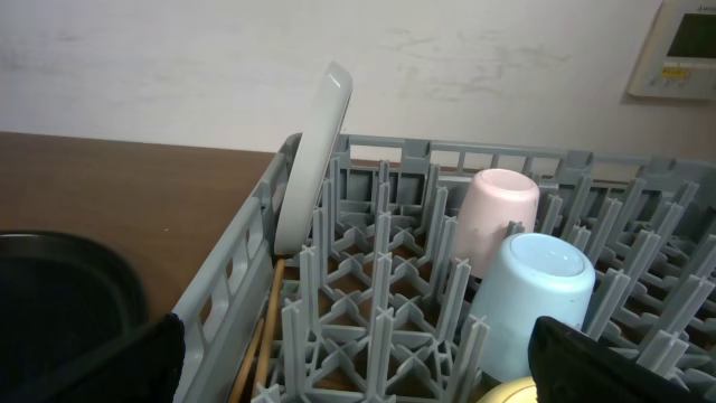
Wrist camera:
Prompt: Checking alignment with the cup at (500, 202): does the arm go left or right?
Response: right

Prompt: Distance the end effector must still advance to draw even with the cup at (500, 202)? (in inches)
Response: 8.1 inches

